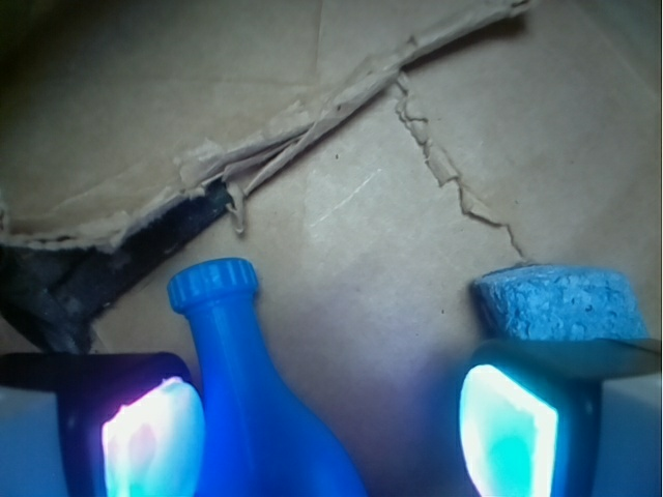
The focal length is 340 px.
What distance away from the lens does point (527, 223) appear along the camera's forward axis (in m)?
0.081

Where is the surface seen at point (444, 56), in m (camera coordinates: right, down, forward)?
(0.033, -0.050, 0.084)

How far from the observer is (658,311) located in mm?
78

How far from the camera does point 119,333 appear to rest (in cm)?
8.3

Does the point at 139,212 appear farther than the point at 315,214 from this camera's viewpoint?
No

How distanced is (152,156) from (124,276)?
0.030 meters

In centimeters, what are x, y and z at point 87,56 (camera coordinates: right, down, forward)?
(-6.3, -5.5, 8.8)

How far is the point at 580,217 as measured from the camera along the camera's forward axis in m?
0.081

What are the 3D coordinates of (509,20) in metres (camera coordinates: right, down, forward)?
(0.052, -0.062, 0.084)

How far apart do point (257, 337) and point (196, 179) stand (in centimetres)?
3.5

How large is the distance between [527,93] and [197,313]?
0.315ft

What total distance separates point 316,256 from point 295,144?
2.6 centimetres

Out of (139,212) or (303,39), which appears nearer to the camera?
(139,212)

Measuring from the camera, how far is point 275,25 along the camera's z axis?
86mm

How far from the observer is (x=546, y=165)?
0.082 m

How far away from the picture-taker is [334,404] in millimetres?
80

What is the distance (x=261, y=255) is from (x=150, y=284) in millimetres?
29

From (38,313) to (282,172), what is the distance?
0.220 feet

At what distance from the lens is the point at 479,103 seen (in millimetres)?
83

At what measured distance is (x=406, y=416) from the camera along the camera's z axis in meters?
0.079

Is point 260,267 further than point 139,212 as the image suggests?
Yes
